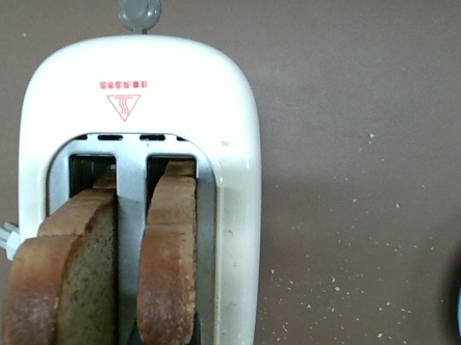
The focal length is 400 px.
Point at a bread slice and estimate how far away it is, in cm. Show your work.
Location: (167, 266)
Edges: (141, 256), (195, 256)
Apparent size = 195 − 141 = 54 px
Actual size ≈ 1.8 cm
Depth = focal length × actual size ÷ apparent size = 400 × 1.8 ÷ 54 = 13.3 cm
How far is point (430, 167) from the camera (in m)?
0.337
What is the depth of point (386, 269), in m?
0.350
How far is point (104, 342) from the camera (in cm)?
19.6
